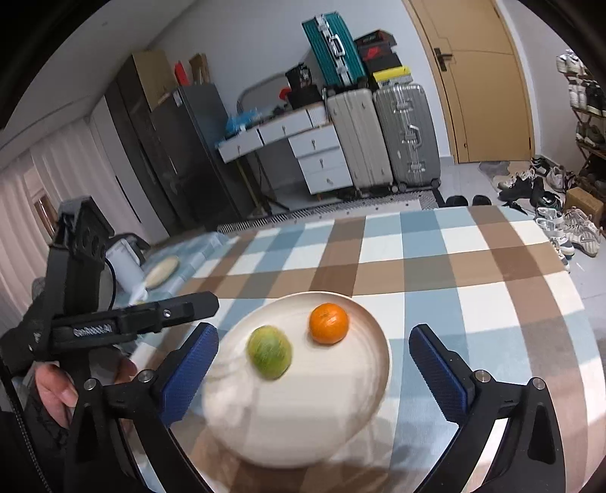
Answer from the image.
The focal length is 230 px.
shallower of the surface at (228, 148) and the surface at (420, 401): surface at (420, 401)
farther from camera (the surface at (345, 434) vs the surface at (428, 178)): surface at (428, 178)
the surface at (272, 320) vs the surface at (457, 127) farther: surface at (457, 127)
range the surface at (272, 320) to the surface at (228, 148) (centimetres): 179
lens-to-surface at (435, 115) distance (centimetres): 151
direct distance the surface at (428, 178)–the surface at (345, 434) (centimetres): 167
